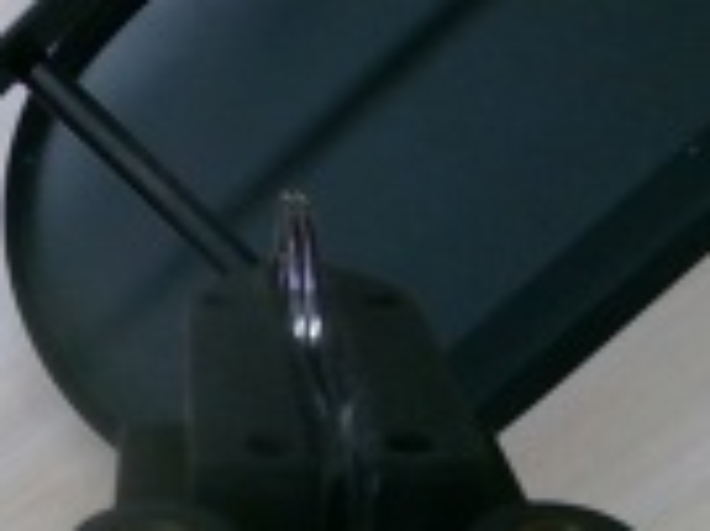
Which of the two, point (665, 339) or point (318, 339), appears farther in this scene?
point (665, 339)

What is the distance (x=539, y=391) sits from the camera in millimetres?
328

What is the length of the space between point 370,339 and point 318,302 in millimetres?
13

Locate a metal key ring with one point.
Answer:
(297, 270)

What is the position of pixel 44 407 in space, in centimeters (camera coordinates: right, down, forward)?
(-8.8, 4.0, 31.3)

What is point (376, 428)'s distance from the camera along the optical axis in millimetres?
84

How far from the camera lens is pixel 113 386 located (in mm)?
315

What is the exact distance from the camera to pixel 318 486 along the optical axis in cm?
8.2

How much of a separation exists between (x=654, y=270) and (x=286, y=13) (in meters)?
0.13

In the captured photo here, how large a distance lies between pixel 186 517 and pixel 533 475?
0.880 feet

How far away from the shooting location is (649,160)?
0.34 metres

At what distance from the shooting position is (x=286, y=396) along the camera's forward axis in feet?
0.30

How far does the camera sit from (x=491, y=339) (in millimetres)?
330

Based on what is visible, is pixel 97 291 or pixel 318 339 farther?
pixel 97 291

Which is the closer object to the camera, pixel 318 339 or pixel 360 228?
pixel 318 339

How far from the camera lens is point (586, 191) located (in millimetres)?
333

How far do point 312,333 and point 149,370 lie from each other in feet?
0.72

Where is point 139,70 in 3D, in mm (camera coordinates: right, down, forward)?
(-60, -54, 313)
